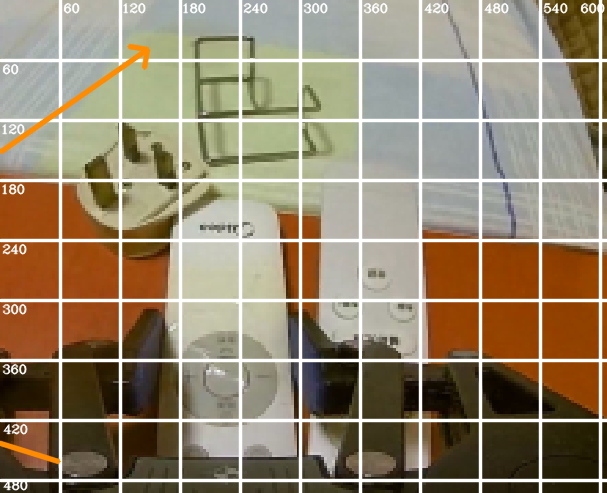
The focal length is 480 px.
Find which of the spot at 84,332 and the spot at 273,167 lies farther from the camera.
The spot at 273,167.
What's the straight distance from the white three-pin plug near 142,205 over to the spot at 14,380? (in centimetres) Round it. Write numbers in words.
Eleven centimetres.
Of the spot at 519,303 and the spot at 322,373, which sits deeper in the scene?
The spot at 519,303.
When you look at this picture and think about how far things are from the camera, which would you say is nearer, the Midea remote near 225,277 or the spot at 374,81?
The Midea remote near 225,277.
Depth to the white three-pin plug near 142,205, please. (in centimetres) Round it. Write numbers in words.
Eighteen centimetres.
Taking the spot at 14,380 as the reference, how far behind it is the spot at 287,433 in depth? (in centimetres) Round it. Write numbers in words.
Five centimetres.
